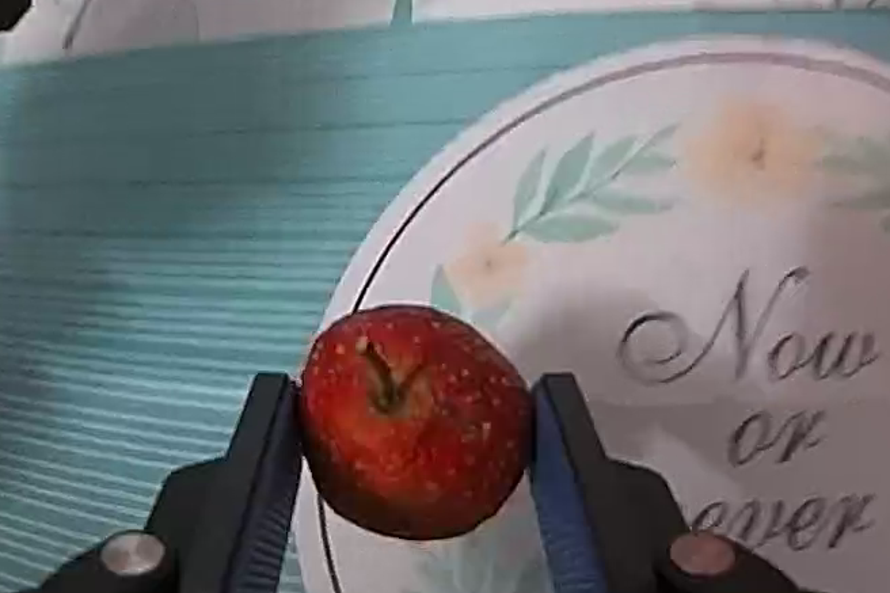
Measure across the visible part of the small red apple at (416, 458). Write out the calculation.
Physical size ≈ 3.4 cm
Opposite edges: (416, 305), (416, 542)
Size in the image = 542 - 305 = 237 px
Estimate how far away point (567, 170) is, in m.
0.205
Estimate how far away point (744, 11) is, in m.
0.215
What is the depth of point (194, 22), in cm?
26.8
